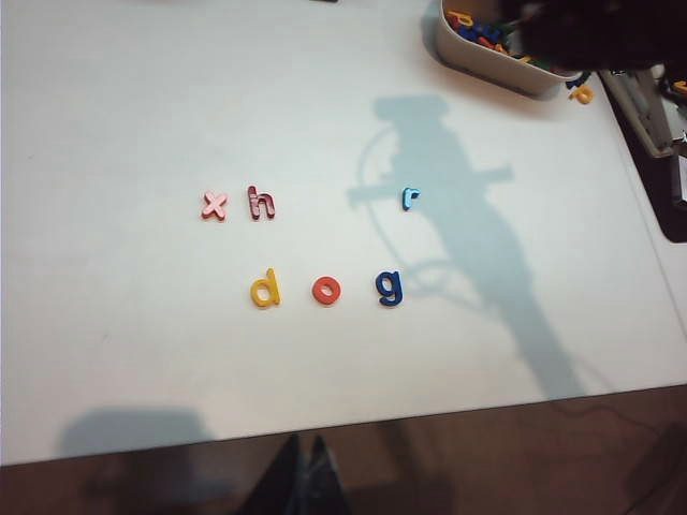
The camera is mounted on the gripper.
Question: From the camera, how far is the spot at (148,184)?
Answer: The depth is 0.426 m.

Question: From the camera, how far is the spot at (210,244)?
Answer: The depth is 0.421 m.

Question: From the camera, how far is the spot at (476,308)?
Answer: The depth is 0.471 m.

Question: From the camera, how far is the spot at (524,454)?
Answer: The depth is 1.214 m.

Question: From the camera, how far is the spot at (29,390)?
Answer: The depth is 0.345 m.

